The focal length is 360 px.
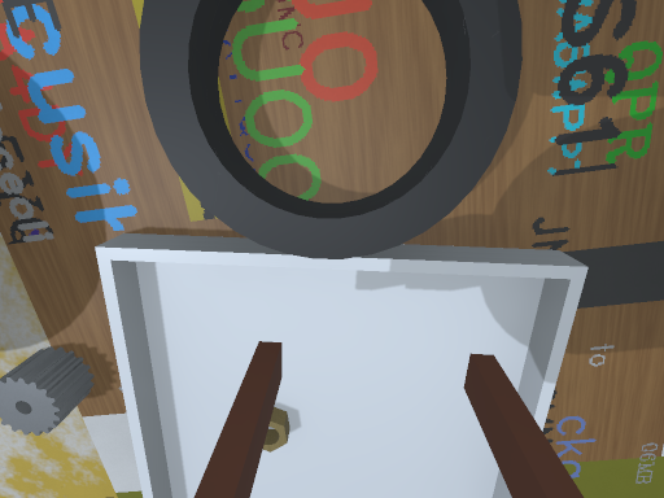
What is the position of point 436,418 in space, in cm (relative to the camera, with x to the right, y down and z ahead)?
(4.6, 7.4, 15.7)

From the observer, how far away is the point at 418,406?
0.511 ft

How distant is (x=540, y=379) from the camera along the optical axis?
13.5cm

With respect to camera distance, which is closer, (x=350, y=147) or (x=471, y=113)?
(x=471, y=113)

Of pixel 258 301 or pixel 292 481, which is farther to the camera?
pixel 292 481

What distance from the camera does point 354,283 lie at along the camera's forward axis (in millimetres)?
138

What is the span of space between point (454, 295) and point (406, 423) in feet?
0.212

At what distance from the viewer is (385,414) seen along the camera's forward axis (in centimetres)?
15.8

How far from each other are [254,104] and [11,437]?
7.87 inches

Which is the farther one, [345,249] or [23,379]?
[23,379]

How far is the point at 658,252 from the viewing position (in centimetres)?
13.3

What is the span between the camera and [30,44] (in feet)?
0.388

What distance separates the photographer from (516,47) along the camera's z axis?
9.2cm

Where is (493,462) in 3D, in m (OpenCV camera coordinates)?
(0.074, 0.098, 0.164)

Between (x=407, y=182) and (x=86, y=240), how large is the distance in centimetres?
12.4

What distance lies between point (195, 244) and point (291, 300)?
0.042 meters

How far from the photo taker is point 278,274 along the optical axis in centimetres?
13.8

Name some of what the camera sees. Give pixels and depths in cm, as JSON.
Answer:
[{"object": "nut", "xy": [282, 427], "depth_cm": 15.1}, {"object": "gear", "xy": [43, 391], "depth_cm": 13.8}, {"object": "tray", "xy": [337, 358], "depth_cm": 14.9}]
